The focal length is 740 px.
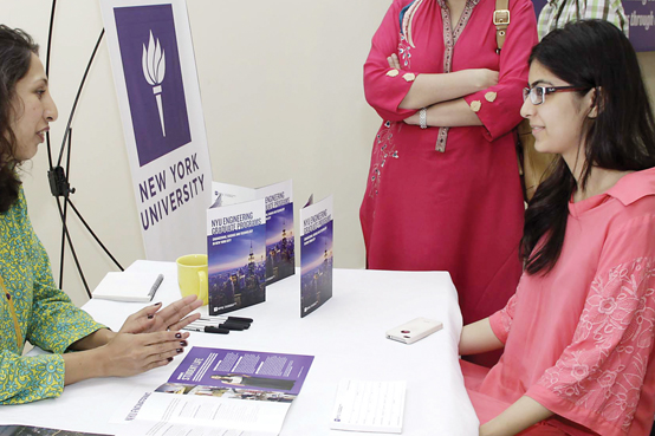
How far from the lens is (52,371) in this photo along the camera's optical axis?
49.0 inches

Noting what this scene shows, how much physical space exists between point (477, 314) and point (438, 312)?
673mm

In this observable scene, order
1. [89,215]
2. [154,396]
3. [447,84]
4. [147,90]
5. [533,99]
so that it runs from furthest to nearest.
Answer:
1. [89,215]
2. [147,90]
3. [447,84]
4. [533,99]
5. [154,396]

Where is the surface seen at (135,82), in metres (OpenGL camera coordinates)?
(-0.60, 0.43, -2.29)

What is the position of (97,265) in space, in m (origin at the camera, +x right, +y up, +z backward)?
(-0.91, -0.19, -2.90)

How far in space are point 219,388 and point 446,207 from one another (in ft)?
3.50

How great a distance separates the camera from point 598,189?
4.87 ft

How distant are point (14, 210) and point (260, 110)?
1904 mm

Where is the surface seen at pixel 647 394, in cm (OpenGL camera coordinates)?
(59, -33, -141)

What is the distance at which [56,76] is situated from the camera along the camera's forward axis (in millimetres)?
2619

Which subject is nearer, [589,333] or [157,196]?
[589,333]

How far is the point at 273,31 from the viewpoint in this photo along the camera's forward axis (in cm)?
323

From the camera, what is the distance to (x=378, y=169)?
88.7 inches

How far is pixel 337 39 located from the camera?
337 cm

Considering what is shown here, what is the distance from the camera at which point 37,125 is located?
55.9 inches

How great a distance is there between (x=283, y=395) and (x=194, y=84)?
5.63ft

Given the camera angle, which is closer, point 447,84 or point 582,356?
point 582,356

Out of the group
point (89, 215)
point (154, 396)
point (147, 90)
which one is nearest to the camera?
point (154, 396)

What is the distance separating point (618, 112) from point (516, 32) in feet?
2.26

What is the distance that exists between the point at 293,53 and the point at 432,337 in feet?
6.88

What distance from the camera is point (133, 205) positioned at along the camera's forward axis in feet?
9.57

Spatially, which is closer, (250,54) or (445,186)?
(445,186)

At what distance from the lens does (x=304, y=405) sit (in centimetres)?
122
